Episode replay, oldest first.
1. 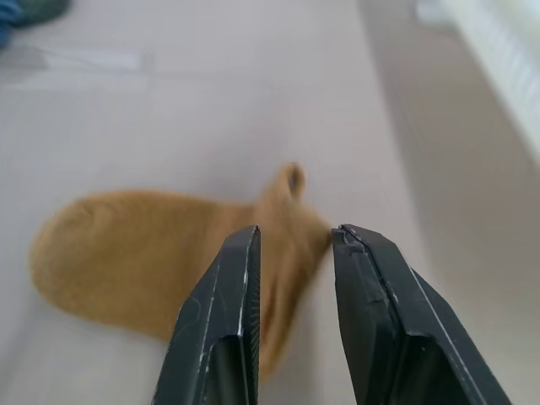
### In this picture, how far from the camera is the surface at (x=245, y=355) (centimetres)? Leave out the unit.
6.0

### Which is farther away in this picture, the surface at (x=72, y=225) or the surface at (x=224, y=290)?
surface at (x=72, y=225)

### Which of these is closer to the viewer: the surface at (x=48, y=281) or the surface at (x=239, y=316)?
surface at (x=239, y=316)

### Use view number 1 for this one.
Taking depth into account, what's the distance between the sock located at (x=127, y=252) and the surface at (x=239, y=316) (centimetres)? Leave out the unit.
9.9

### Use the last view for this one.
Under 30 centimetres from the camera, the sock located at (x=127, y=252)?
Yes.

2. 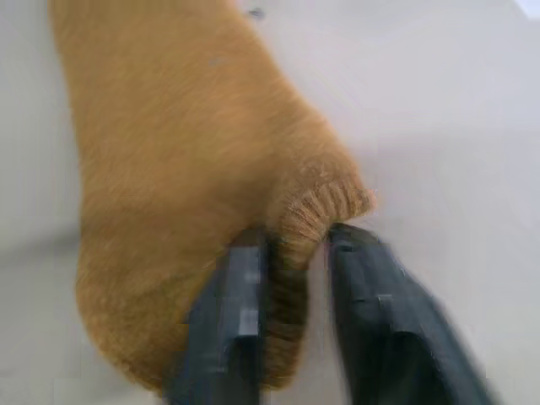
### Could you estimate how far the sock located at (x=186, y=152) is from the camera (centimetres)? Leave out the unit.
10.6

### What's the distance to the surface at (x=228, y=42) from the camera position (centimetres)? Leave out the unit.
12.0

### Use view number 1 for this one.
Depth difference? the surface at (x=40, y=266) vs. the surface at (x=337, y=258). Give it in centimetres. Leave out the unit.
5.0

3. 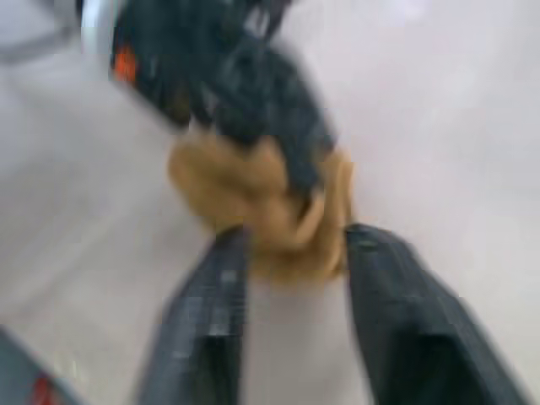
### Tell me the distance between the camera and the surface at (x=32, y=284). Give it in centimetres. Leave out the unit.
15.5

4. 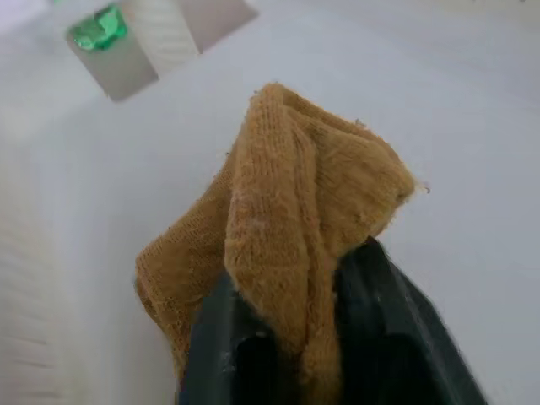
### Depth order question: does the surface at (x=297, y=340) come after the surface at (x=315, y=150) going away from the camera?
No.

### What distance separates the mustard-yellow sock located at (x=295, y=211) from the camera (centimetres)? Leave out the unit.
6.5

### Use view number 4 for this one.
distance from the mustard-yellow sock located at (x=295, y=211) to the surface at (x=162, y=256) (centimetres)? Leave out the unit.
4.4

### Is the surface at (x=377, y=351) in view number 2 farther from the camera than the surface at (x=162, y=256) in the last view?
No.

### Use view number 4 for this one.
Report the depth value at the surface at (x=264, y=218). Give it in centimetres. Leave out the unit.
6.2

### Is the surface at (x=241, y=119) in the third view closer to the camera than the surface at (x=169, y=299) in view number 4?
No.

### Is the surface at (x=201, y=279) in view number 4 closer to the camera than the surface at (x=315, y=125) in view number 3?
Yes.

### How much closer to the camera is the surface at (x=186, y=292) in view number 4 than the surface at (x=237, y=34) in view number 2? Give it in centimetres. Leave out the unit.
3.6

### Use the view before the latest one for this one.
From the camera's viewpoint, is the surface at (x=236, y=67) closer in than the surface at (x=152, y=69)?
Yes.

